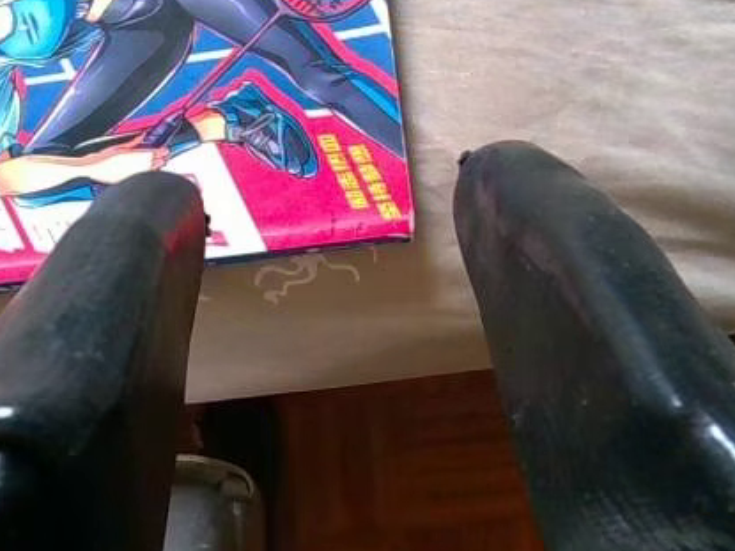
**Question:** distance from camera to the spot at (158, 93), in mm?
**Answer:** 239 mm

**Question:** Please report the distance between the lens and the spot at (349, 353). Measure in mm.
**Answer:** 271 mm

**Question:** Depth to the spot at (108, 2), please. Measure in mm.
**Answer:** 239 mm

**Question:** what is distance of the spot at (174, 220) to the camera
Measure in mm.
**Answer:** 78 mm

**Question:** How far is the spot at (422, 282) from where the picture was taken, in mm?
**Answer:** 260 mm

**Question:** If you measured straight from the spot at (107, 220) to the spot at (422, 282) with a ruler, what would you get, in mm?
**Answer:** 195 mm

